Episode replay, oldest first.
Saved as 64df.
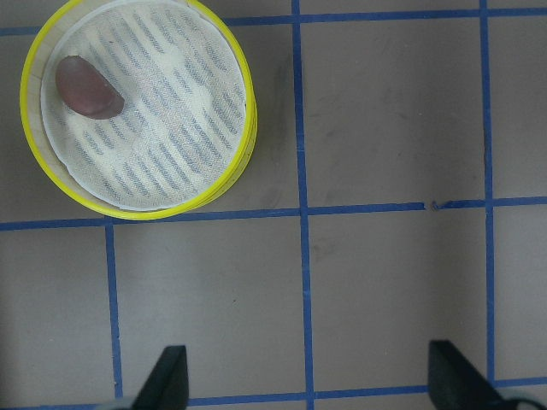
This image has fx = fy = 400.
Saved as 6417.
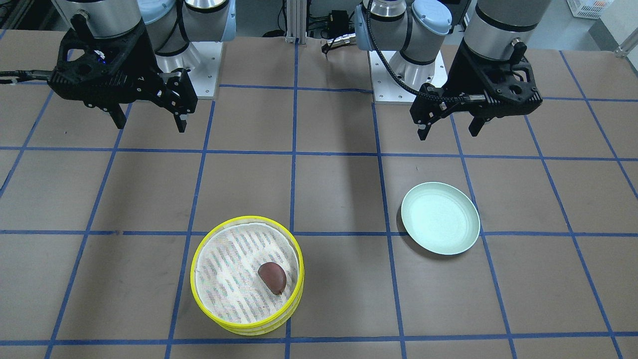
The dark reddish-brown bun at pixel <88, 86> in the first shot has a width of 43 mm.
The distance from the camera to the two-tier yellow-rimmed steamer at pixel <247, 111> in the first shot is 372 mm.
